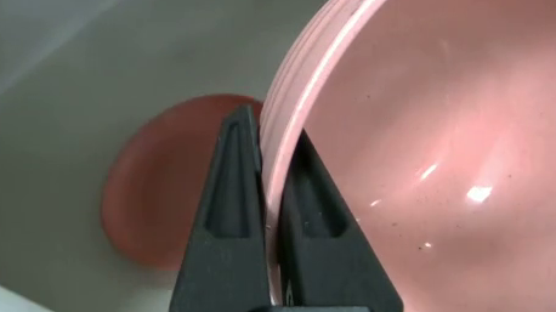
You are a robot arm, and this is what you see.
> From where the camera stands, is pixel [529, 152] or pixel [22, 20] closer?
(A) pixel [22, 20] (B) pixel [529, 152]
B
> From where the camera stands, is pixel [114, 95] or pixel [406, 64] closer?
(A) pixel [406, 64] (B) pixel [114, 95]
A
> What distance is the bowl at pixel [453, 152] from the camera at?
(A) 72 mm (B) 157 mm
B
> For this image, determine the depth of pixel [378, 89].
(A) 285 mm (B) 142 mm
B
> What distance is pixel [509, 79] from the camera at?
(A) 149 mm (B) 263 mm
A
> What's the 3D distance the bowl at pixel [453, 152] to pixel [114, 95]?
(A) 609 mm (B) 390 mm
B
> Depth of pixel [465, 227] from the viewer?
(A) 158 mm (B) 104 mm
A
